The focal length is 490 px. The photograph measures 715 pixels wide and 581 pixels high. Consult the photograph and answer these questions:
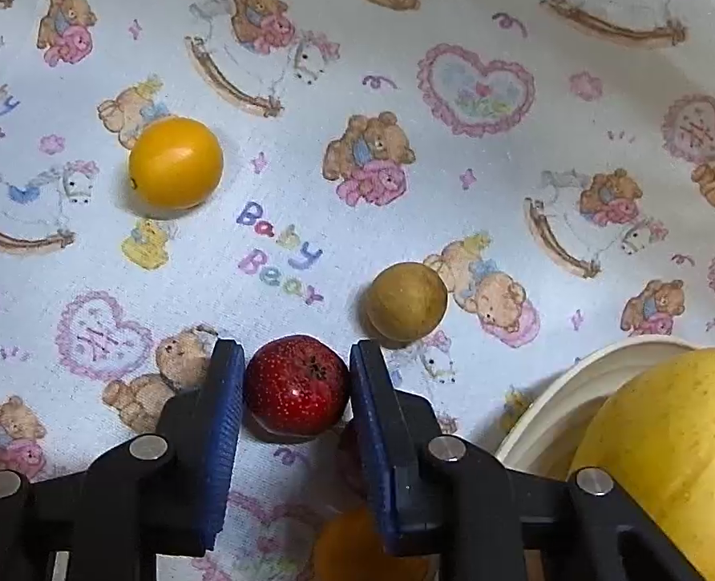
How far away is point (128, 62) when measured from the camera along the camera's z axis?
155 millimetres

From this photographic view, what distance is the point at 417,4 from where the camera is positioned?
12.0 centimetres

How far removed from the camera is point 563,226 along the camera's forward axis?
167mm

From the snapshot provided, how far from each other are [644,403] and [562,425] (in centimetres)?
4.3

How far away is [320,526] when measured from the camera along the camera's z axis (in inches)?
4.87

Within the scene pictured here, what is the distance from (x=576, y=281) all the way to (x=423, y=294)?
75mm

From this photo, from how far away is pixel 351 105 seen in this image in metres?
0.155

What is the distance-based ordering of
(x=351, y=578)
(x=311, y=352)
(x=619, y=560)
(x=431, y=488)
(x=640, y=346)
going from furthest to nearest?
(x=640, y=346) > (x=311, y=352) > (x=351, y=578) > (x=431, y=488) > (x=619, y=560)

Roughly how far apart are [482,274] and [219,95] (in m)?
0.114

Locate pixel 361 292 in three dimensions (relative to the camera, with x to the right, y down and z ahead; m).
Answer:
(0.001, 0.001, 0.159)

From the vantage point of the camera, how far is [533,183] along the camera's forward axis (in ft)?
0.521

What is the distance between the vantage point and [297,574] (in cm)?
11.6

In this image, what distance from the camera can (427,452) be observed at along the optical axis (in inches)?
3.26

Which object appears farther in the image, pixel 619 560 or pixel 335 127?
pixel 335 127

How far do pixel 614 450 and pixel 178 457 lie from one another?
0.321 feet

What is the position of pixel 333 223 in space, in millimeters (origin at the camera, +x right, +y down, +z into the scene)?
(-8, -23, 166)

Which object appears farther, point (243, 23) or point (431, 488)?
point (243, 23)

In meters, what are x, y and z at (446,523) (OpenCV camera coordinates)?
(0.015, 0.038, 0.072)

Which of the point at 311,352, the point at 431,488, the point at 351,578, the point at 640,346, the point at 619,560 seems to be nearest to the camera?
the point at 619,560

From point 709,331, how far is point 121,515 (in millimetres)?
226

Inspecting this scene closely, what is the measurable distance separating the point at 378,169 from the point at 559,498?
12.2 cm

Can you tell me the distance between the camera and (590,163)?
14.5 cm
